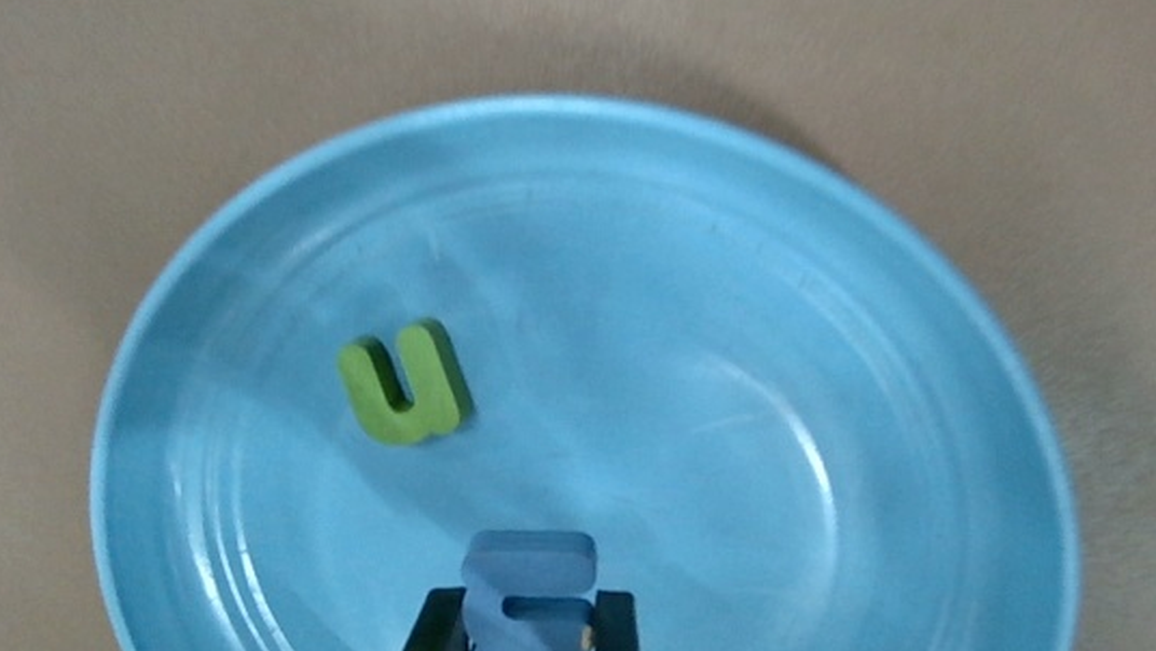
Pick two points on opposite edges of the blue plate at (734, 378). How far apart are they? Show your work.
Actual size: about 18.1 cm
Opposite edges: (113, 373), (1068, 487)
Size in the image = sqrt((1068 - 113)^2 + (487 - 373)^2) = 962 px
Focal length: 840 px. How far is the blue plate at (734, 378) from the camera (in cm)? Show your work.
Distance from the camera = focal length * actual size / size in the image = 840 * 18.1 / 962 = 15.8 cm
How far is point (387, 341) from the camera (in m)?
0.178
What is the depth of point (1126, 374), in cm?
17.0
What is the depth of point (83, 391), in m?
0.197
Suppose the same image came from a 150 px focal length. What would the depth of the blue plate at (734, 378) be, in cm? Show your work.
Distance from the camera = focal length * actual size / size in the image = 150 * 18.1 / 962 = 2.8 cm
